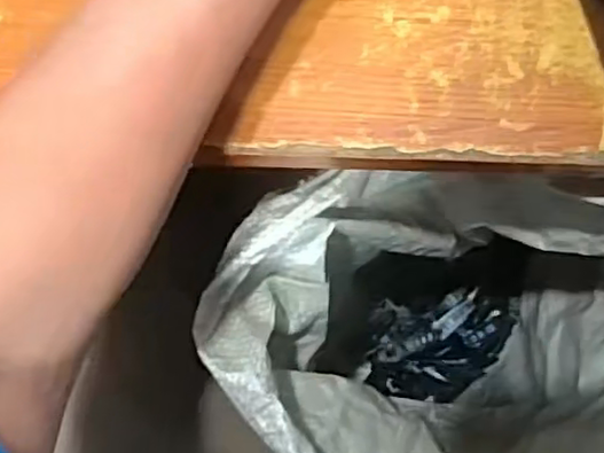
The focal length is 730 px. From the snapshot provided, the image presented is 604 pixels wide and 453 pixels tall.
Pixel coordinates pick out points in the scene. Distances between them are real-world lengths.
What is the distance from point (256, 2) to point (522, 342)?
25.12 inches

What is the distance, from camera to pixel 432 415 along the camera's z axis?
0.64 metres

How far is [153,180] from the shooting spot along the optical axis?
287mm

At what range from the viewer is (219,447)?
0.47 metres

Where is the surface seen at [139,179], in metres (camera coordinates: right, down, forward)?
(-0.057, -0.017, 0.281)

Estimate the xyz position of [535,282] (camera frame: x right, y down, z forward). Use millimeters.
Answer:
(290, 69, 867)

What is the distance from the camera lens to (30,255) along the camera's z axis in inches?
9.99

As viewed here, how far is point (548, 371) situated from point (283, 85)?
0.50 m

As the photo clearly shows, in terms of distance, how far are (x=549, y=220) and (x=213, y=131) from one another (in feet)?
0.86

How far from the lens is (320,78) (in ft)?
1.20

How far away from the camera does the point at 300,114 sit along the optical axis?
365mm

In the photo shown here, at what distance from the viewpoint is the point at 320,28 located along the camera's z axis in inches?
14.58

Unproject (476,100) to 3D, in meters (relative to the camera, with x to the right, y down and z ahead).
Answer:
(0.087, -0.063, 0.353)

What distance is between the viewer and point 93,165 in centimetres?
26.2

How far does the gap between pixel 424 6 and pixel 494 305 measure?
0.60m

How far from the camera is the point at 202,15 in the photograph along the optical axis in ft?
0.94

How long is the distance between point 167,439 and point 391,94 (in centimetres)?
25.5
